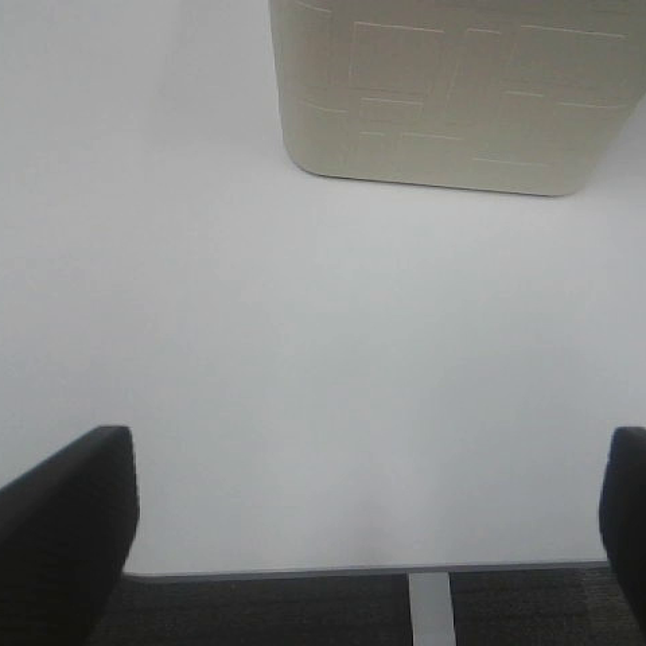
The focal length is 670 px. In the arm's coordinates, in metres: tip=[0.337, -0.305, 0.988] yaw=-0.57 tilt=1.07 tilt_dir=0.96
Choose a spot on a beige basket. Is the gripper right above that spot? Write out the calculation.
Beige basket: at (471, 88)
Where the gripper would land: below the picture
Error right in the picture ~ 0.066 m
Error up in the picture ~ 0.267 m
Picture right, in the arm's axes = (cos(yaw), sin(yaw)) = (cos(-0.57), sin(-0.57)) = (0.842, -0.540)
Picture up, in the arm's axes = (-sin(yaw), cos(yaw)) = (0.540, 0.842)
Move = error right * picture right + error up * picture up = 0.066 * (0.842, -0.540) + 0.267 * (0.540, 0.842) = (0.200, 0.189) m
Goal = tip + move = (0.337, -0.305) + (0.200, 0.189) = (0.537, -0.116) m
Length of the move = sqrt(0.200**2 + 0.189**2) = 0.275 m
Lined up (within 0.02 m)? 0.275 >= 0.02, so no
